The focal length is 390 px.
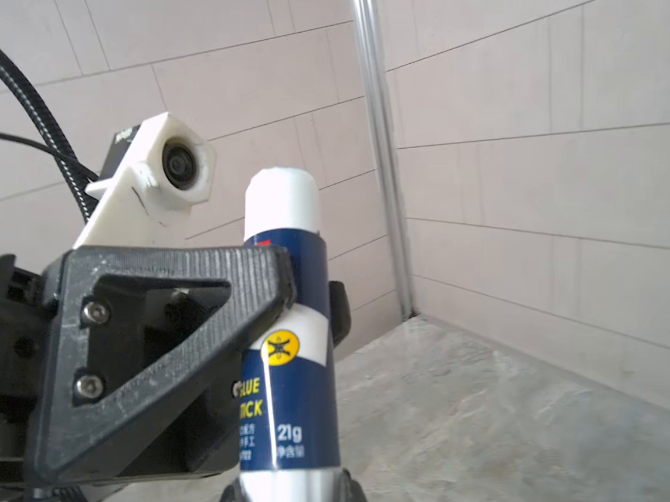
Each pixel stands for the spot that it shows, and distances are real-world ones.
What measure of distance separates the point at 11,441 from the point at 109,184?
4.03 inches

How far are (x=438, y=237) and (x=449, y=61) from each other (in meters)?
0.289

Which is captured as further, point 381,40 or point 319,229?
point 381,40

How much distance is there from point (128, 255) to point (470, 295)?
0.732 metres

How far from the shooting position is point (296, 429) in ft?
0.290

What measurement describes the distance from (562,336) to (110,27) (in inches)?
31.59

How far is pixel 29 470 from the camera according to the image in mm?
97

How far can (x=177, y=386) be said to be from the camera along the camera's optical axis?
9.7cm

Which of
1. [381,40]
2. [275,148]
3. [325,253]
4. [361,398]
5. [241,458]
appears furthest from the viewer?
[381,40]

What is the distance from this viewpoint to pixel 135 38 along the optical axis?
1.905ft

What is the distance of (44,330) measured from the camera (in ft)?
0.382

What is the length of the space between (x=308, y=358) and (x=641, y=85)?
0.547 meters

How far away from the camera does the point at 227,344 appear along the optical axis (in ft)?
0.313

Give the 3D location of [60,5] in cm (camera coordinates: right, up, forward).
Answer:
(-37.8, 31.3, 52.8)

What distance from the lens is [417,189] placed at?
0.808 metres

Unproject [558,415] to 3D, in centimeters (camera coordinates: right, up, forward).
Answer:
(29.9, -21.0, 55.2)

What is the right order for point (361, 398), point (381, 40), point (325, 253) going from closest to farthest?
point (325, 253) < point (361, 398) < point (381, 40)

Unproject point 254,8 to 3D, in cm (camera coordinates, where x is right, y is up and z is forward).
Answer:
(-13.8, 37.3, 67.2)

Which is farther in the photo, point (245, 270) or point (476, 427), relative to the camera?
point (476, 427)

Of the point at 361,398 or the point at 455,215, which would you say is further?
the point at 455,215

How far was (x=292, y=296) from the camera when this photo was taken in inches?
3.87

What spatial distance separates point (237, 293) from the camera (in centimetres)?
9.9

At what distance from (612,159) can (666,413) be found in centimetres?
30.6
